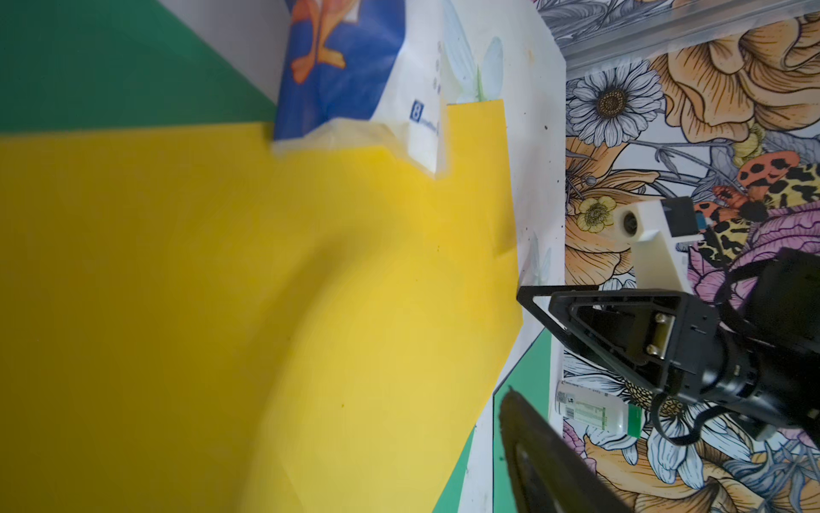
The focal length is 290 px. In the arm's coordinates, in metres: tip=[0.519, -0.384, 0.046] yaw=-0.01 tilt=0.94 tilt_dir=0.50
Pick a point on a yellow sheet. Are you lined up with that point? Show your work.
Yellow sheet: pixel (260, 317)
Spot straight below the gripper: (341, 380)
Gap right in the image ≈ -0.031 m
Gap up in the image ≈ 0.031 m
Image right, in the arm's axes = (cos(yaw), sin(yaw)) = (cos(-0.01), sin(-0.01)) = (1.000, -0.010)
Image up, in the arm's axes = (-sin(yaw), cos(yaw)) = (0.010, 1.000)
Move = gap right × image right + gap up × image up = -0.031 × (1.000, -0.010) + 0.031 × (0.010, 1.000) = (-0.031, 0.031) m
Goal = tip + move = (0.519, -0.384) + (-0.031, 0.031) = (0.488, -0.353) m
Length of the move = √((-0.031)² + 0.031²) = 0.044 m
Lined up (within 0.02 m)? 0.044 ≥ 0.02, so no
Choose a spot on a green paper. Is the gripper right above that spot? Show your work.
Green paper: pixel (106, 65)
Spot straight below the gripper: (341, 380)
Gap right in the image ≈ -0.062 m
Gap up in the image ≈ 0.089 m
Image right, in the arm's axes = (cos(yaw), sin(yaw)) = (cos(-0.01), sin(-0.01)) = (1.000, -0.010)
Image up, in the arm's axes = (-sin(yaw), cos(yaw)) = (0.010, 1.000)
Move = gap right × image right + gap up × image up = -0.062 × (1.000, -0.010) + 0.089 × (0.010, 1.000) = (-0.061, 0.090) m
Goal = tip + move = (0.519, -0.384) + (-0.061, 0.090) = (0.458, -0.294) m
Length of the move = √((-0.061)² + 0.090²) = 0.109 m
Lined up (within 0.02 m)? 0.109 ≥ 0.02, so no
